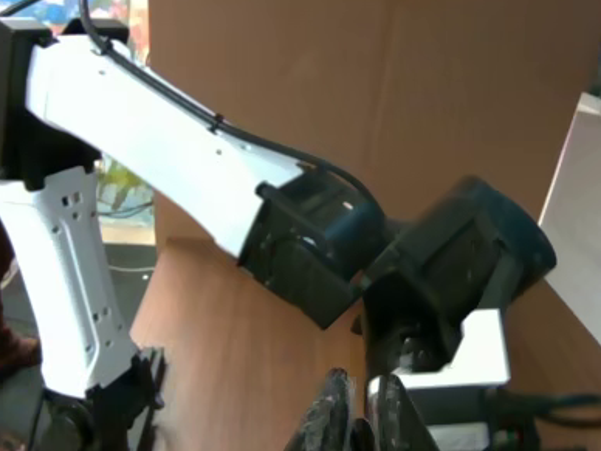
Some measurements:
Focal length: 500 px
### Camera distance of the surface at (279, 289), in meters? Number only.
0.304

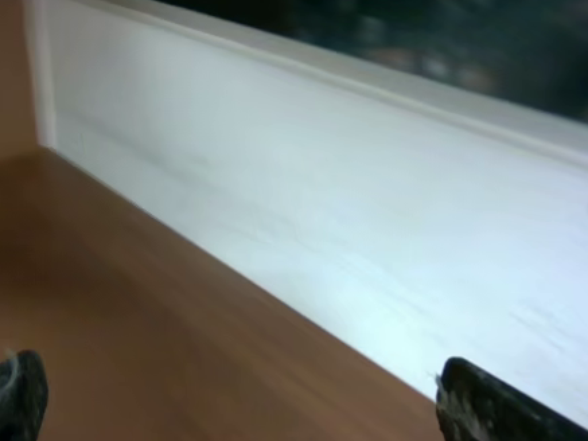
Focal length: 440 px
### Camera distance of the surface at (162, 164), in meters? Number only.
0.800

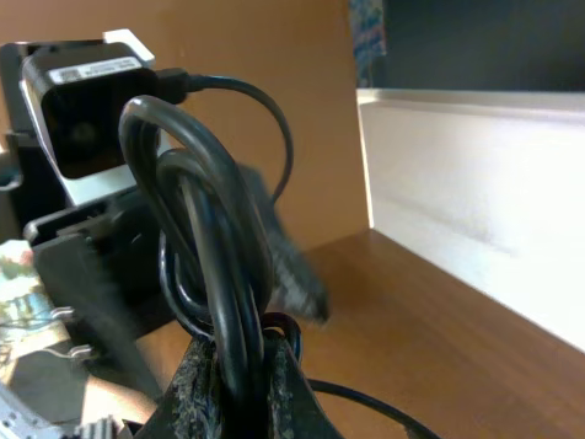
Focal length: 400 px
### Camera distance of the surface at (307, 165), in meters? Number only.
1.052

